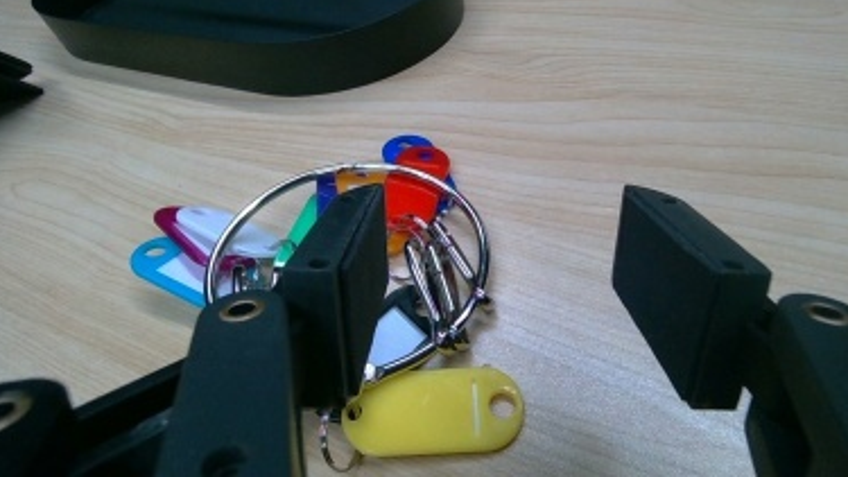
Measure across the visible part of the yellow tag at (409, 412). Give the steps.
Physical size ≈ 4.7 cm
Edge pixels: (344, 416), (522, 407)
Apparent size = √((522 − 344)² + (416 − 407)²) = 178 px
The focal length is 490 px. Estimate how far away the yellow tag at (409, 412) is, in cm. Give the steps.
Depth = focal length × physical size / apparent size = 490 × 4.7 / 178 = 12.9 cm
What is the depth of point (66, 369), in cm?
15.5
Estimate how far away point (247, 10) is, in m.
0.33
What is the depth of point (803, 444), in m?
0.06
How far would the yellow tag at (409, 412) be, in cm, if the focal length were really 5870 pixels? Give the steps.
Depth = focal length × physical size / apparent size = 5870 × 4.7 / 178 = 155.0 cm
